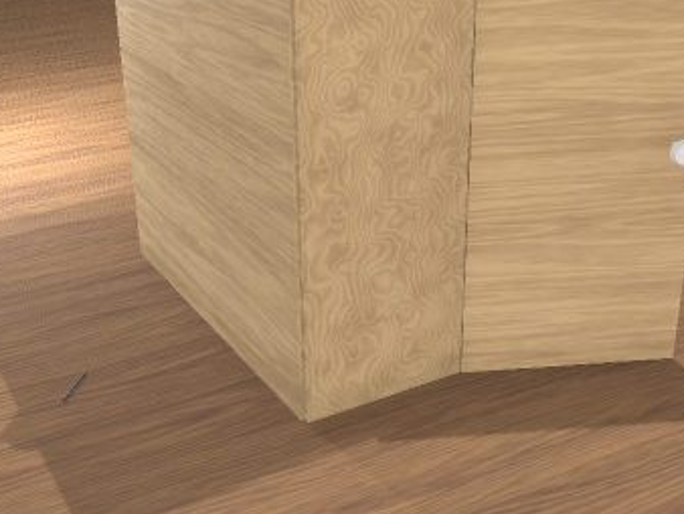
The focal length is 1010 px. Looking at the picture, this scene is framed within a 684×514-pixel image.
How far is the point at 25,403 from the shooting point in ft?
3.796

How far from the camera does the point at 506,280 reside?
1.170 meters

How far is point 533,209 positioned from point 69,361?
0.588m

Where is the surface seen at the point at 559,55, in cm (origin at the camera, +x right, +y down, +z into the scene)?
(22.3, -20.8, 106.2)

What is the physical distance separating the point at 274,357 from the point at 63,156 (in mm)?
936

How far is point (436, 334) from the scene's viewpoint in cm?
117.9

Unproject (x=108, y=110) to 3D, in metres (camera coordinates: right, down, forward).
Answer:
(-0.514, -0.323, 2.173)

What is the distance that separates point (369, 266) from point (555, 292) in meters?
0.235

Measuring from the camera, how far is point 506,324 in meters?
1.196

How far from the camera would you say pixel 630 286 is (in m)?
1.196

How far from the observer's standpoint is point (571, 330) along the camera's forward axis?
3.974ft

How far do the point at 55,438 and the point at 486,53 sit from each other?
2.036 ft

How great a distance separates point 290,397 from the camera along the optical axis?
3.749 feet

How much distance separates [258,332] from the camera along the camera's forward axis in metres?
1.182

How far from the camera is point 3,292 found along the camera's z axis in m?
1.406

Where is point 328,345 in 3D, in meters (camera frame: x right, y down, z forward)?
(-0.015, 0.095, 1.101)
